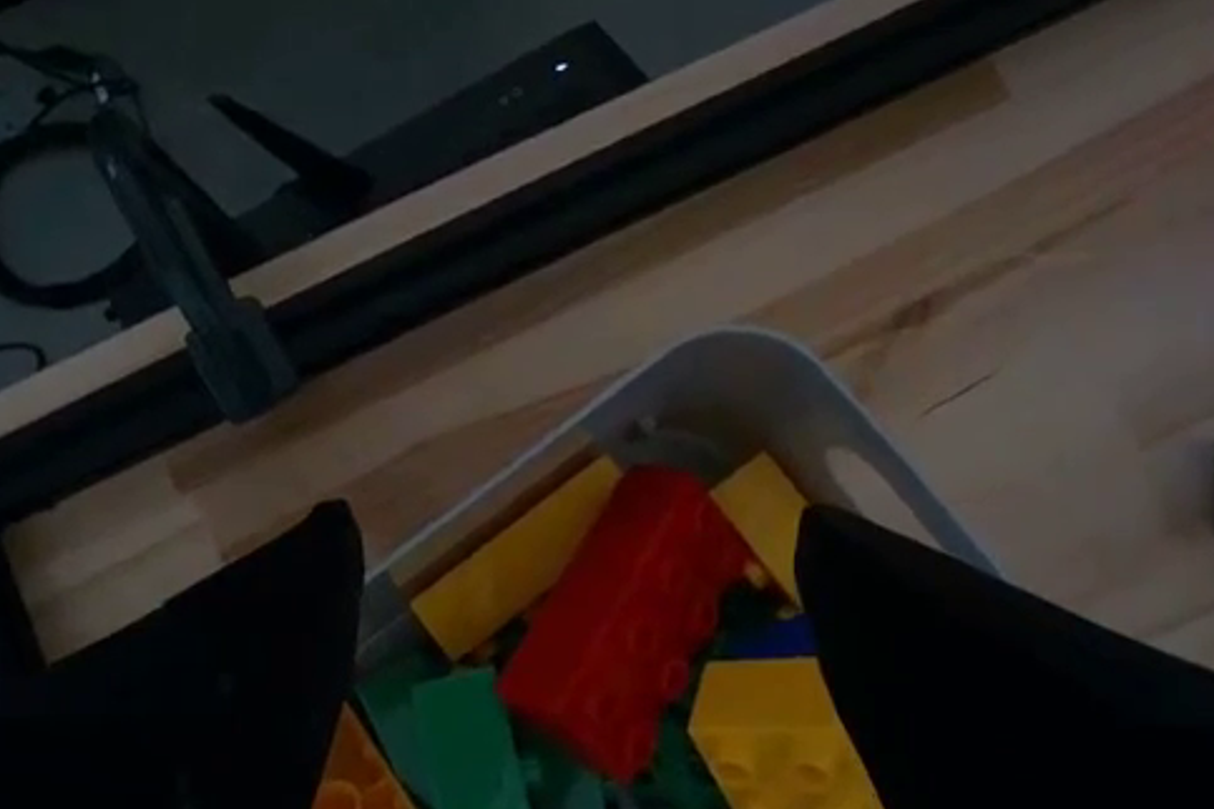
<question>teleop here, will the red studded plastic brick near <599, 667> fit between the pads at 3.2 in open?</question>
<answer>Yes.</answer>
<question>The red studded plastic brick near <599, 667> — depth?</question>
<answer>6.6 in.</answer>
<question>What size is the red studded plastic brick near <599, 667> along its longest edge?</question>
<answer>2.5 in.</answer>
